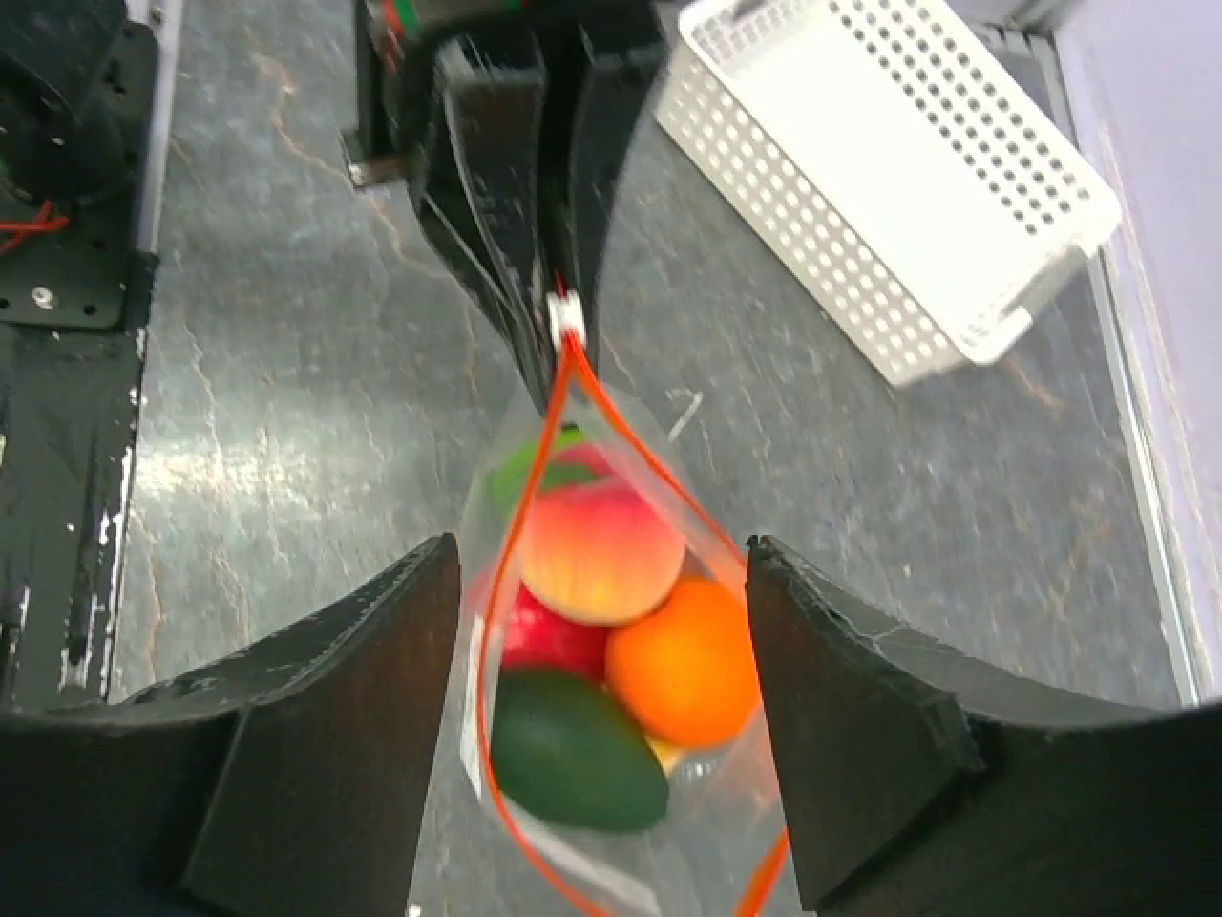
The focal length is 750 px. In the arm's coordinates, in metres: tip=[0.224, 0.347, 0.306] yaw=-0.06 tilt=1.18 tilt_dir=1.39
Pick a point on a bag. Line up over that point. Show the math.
Bag: pixel (617, 753)
Going straight down, the gripper lands at: (457, 623)
Error right in the picture ≈ 0.057 m
Error up in the picture ≈ -0.058 m
Picture right, in the arm's axes = (cos(yaw), sin(yaw)) = (cos(-0.06), sin(-0.06)) = (0.998, -0.060)
Picture up, in the arm's axes = (-sin(yaw), cos(yaw)) = (0.060, 0.998)
Move = error right × picture right + error up × picture up = 0.057 × (0.998, -0.060) + (-0.058) × (0.060, 0.998) = (0.053, -0.061) m
Goal = tip + move = (0.224, 0.347) + (0.053, -0.061) = (0.277, 0.286) m
Length of the move = √(0.053² + (-0.061)²) = 0.081 m
Lined up to begin with (within 0.02 m)? 0.081 ≥ 0.02, so no
